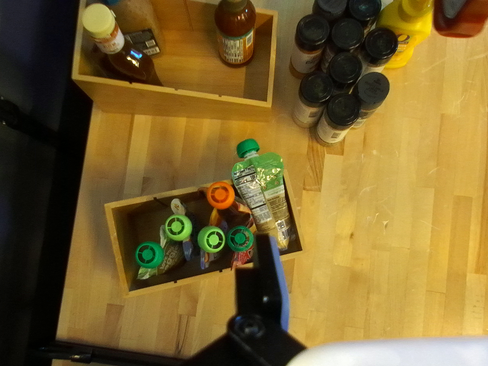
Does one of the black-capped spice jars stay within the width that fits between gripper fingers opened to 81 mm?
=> Yes
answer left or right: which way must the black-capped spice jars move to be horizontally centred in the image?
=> Left
